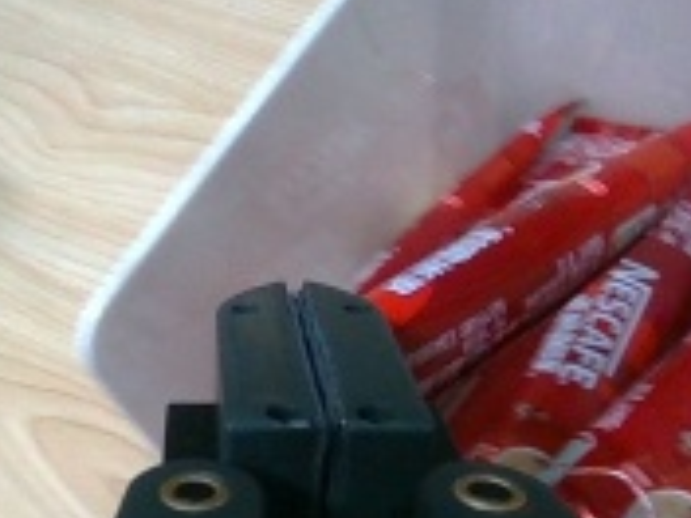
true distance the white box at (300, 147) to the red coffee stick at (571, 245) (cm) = 5.6
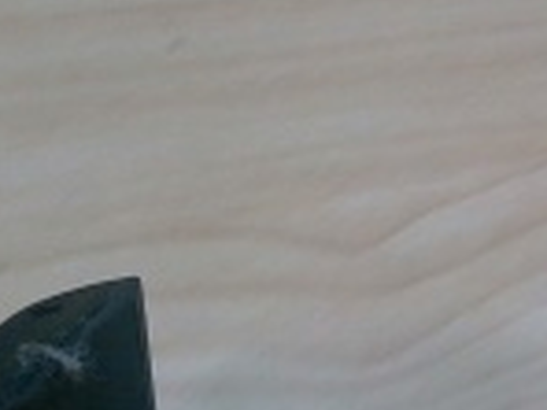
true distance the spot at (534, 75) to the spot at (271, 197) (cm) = 7.1
